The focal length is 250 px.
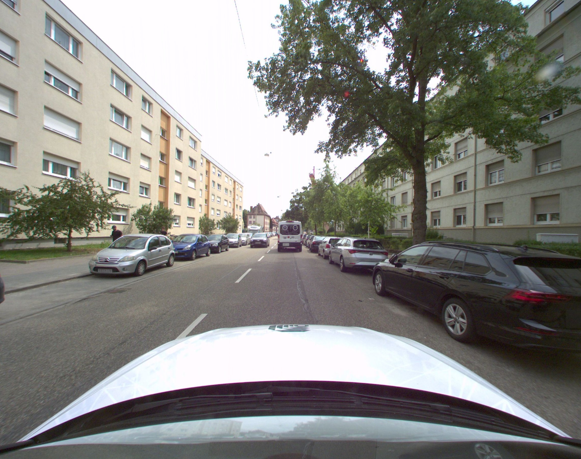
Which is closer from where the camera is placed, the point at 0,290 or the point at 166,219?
the point at 0,290

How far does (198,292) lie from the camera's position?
6.38 m

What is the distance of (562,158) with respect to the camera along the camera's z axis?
1416 cm

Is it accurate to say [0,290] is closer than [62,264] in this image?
Yes

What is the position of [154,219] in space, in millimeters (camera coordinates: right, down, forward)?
(-12380, -920, 22100)

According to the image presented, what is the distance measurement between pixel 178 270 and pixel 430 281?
9301mm

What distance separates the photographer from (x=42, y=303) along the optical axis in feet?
17.2

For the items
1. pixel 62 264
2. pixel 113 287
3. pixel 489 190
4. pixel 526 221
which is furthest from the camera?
pixel 489 190

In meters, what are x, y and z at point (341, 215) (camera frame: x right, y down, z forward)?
(8.00, -2.18, 39.23)

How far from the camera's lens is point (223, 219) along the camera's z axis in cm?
5106

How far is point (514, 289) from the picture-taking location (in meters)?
3.04

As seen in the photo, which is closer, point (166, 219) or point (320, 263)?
point (320, 263)

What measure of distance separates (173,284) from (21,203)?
12.0m

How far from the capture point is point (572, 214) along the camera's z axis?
44.7 feet

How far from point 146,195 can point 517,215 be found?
103 feet

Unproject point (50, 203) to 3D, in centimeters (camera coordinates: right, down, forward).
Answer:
(-1242, -132, 1244)

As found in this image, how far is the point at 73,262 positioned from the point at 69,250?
3.87 m

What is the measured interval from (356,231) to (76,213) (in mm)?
28157

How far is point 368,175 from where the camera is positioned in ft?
58.0

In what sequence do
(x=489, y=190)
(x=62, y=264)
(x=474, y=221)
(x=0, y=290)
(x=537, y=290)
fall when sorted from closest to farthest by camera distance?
(x=537, y=290)
(x=0, y=290)
(x=62, y=264)
(x=489, y=190)
(x=474, y=221)

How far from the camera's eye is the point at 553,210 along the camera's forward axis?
48.4 ft

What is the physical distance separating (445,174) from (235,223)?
37008 millimetres

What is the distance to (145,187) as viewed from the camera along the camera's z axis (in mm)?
24737
